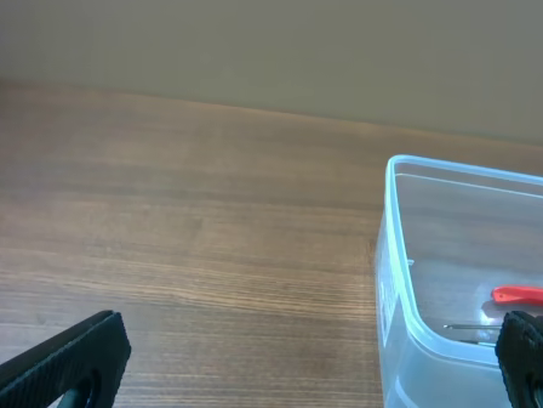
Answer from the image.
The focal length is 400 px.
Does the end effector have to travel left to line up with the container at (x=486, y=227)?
nope
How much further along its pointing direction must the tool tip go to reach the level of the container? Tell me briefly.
Something like 0.227 meters.
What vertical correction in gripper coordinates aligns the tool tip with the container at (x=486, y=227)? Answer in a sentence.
Move the gripper 0.110 meters down.
